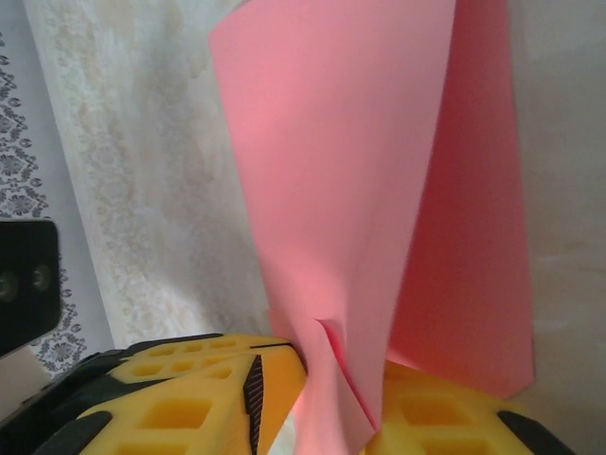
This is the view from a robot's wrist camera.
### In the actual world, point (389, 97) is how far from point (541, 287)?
5 centimeters

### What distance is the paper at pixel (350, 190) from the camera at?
10 centimeters

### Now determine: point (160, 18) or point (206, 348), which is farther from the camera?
point (160, 18)

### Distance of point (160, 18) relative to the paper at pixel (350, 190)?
14 centimeters

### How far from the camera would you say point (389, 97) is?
8 centimeters

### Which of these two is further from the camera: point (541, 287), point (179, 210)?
point (179, 210)

